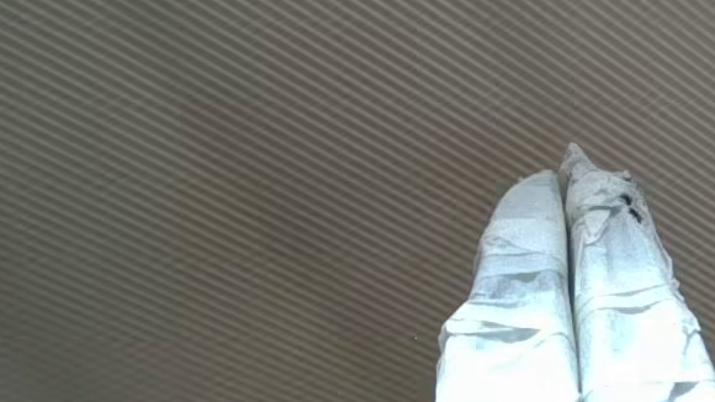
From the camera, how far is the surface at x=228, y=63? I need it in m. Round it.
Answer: 0.19 m
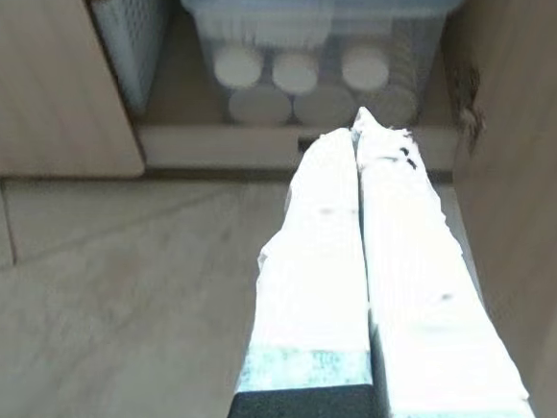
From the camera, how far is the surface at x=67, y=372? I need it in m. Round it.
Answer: 0.75 m
